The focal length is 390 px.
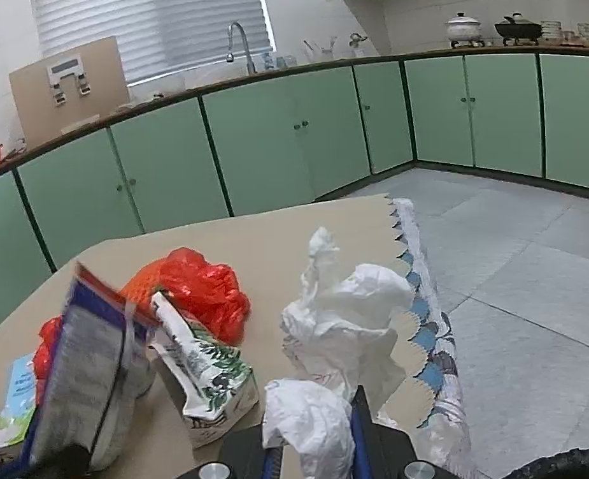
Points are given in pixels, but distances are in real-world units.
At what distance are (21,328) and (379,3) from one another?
11.011 ft

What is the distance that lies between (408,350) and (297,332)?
0.489 feet

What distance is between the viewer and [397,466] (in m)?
0.08

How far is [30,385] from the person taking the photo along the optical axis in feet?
0.80

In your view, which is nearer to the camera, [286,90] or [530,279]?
[530,279]

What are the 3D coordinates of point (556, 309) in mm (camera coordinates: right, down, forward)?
(771, 182, 954)

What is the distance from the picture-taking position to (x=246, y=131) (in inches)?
72.91

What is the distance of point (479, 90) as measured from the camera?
1.96m

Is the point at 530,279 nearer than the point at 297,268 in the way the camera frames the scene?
No

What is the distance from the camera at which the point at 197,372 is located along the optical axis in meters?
0.21

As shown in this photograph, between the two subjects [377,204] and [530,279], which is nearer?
[377,204]

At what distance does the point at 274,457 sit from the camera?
0.282 ft

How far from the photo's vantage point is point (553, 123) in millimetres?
1657

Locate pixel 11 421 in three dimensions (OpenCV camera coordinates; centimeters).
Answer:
(-21.1, 12.1, 20.7)

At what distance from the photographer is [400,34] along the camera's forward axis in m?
2.83

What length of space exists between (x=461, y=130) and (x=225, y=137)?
4.577 feet

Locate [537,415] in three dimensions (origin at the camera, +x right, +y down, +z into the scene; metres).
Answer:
(0.524, 0.361, 0.658)

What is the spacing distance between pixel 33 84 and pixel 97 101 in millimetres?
345

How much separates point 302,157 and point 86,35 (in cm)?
144.7

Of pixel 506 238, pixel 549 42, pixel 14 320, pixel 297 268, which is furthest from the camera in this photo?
pixel 549 42

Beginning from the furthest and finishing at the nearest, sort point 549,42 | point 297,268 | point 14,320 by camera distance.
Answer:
point 549,42, point 14,320, point 297,268

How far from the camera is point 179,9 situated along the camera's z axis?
2020mm

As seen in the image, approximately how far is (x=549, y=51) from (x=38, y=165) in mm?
2401
